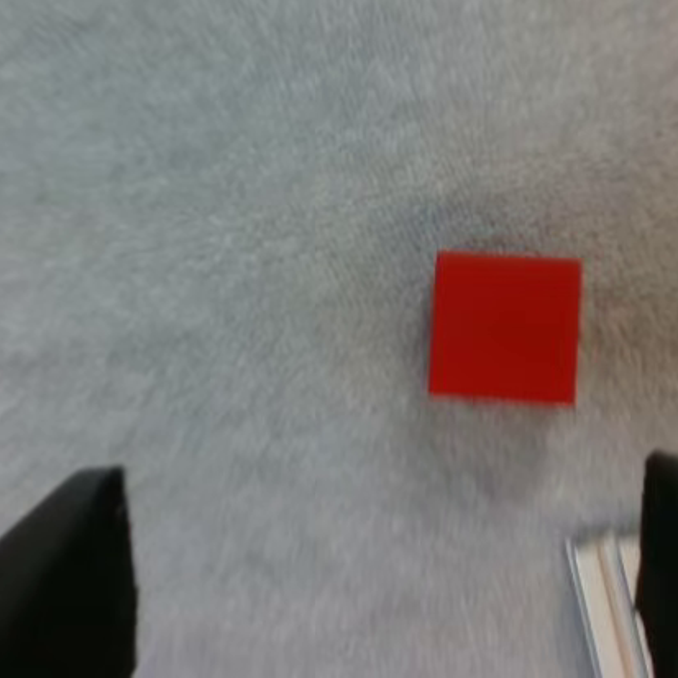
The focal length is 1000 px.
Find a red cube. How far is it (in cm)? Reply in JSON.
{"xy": [504, 327], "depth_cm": 27.1}
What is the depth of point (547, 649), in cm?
30.5
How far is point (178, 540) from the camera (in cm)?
31.6
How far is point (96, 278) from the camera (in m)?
0.32
